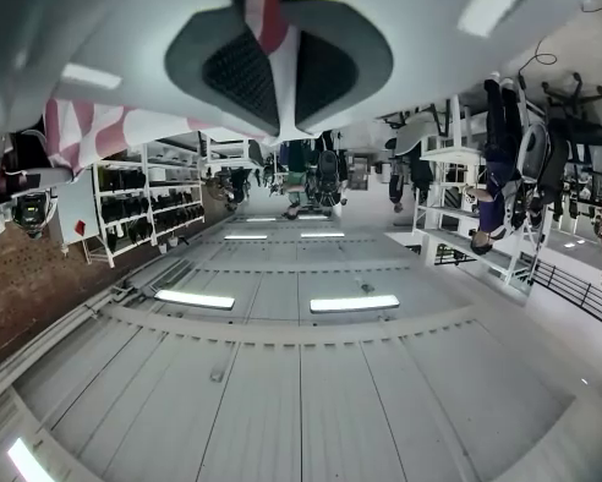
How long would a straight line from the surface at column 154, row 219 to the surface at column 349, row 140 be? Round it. Around 4.5 metres, point to point.
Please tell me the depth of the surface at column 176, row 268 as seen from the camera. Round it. The camera is 3.3 metres from the surface at column 176, row 268.
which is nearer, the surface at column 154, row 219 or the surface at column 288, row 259 The nearer one is the surface at column 154, row 219.
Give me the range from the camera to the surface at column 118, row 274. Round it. Estimated at 2.4 metres.
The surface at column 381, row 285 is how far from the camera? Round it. 3.3 metres, roughly.
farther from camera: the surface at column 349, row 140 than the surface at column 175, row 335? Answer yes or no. yes
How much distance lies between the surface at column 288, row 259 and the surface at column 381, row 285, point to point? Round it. Looks like 2.1 metres.
